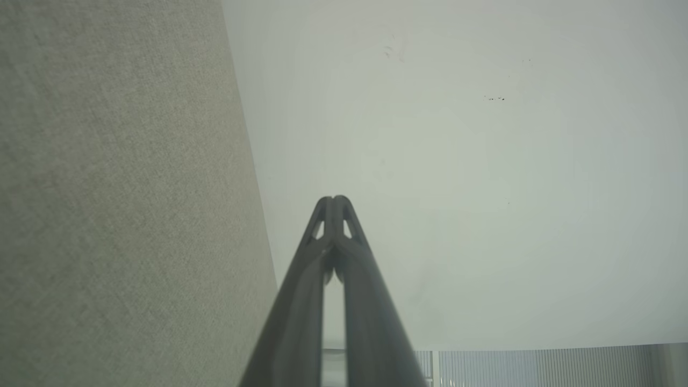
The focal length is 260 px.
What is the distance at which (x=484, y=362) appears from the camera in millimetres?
1040

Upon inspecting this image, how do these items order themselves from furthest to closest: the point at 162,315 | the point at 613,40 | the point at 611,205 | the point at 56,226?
the point at 611,205, the point at 613,40, the point at 162,315, the point at 56,226

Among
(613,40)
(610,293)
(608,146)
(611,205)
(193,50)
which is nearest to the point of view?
(193,50)

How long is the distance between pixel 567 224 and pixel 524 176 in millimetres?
258

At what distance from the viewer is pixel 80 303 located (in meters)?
0.142

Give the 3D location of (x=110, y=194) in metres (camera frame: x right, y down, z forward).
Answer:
(-0.142, 0.006, 0.159)

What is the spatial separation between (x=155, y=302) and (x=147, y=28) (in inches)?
8.03

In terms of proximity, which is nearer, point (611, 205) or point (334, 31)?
point (334, 31)

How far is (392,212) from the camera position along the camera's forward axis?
768mm

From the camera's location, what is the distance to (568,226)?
77.9 centimetres

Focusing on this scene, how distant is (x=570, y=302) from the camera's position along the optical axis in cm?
88.9

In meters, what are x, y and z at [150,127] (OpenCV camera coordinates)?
(-0.139, -0.043, 0.190)

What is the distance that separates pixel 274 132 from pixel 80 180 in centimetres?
51.6

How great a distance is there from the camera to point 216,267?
28.9 cm

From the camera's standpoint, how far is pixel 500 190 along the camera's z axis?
0.717 m

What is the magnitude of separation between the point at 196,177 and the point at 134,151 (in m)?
0.075

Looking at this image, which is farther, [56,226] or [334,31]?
[334,31]

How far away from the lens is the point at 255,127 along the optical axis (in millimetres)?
632

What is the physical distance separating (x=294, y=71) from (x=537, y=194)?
0.721 meters

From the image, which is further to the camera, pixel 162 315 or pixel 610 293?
pixel 610 293

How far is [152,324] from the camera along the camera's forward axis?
0.195m

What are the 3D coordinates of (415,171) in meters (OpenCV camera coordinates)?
(0.199, -0.037, 0.694)

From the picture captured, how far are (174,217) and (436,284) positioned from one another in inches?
36.58
